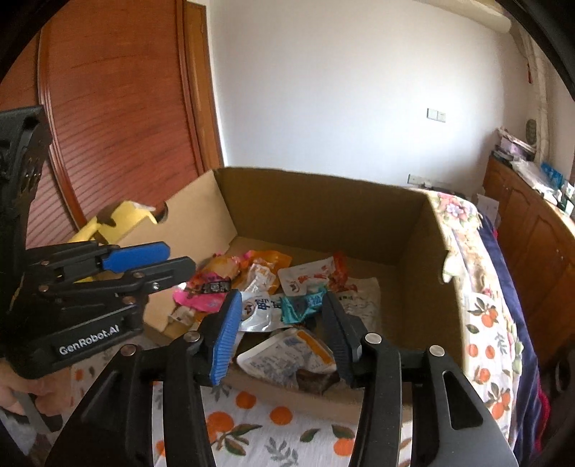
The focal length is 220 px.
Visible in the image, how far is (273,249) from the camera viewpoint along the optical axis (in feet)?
1.14

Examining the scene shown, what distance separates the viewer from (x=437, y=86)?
1.07m

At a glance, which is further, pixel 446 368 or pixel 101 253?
pixel 101 253

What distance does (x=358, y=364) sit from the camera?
0.07 meters

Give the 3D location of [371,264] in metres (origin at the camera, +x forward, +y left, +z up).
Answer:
(0.302, -0.131, -0.039)

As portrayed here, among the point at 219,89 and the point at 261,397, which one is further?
the point at 219,89

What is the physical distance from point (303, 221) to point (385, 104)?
1647 mm

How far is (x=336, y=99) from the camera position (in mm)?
1471

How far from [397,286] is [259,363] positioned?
0.20 m

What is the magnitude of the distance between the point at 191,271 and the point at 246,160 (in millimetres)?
2119

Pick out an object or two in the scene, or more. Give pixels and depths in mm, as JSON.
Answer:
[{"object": "wooden wardrobe door", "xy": [118, 118], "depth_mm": 559}, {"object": "open cardboard box", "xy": [323, 212], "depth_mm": 289}, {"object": "teal packet", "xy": [300, 305], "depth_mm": 238}]

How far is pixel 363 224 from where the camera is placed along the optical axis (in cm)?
27.6

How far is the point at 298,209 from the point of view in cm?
30.2

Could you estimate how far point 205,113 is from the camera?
165.9 centimetres

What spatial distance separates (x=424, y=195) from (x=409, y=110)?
65.18 inches

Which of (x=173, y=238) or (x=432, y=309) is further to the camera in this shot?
(x=173, y=238)

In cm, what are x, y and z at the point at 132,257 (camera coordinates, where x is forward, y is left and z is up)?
(14.0, 11.3, -1.5)

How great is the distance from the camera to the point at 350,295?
25.7 cm
